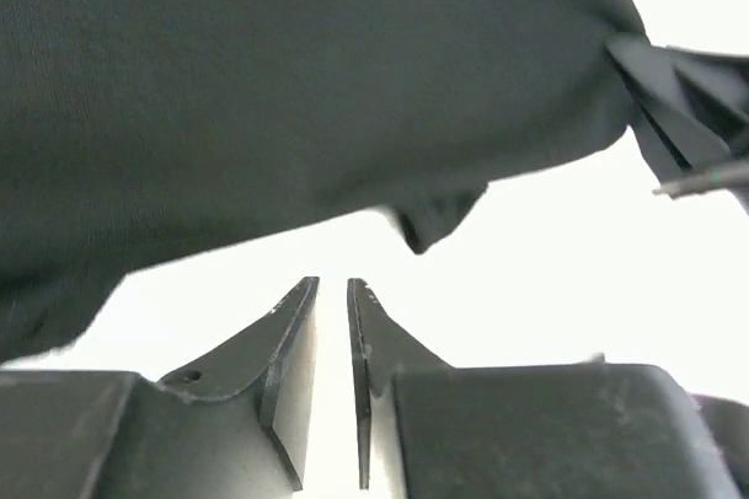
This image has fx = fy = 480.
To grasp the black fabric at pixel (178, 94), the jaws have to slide left.
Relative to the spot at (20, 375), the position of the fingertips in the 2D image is higher.
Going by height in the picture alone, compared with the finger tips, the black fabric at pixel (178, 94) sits higher.
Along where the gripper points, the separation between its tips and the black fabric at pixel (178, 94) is 4.6 cm.
